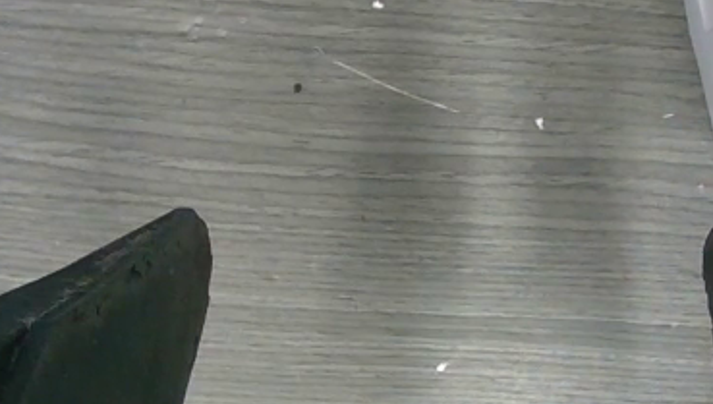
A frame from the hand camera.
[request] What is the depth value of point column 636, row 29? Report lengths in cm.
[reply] Maybe 22.4 cm.
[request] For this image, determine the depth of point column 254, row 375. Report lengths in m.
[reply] 0.238 m from the camera.
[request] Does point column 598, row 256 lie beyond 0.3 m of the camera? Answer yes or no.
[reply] no
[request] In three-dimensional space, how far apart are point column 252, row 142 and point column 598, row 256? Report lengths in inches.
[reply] Just about 4.0 in.
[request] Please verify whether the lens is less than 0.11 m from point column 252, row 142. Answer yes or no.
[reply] no
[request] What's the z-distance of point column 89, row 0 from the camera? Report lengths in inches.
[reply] That's 9.3 in.
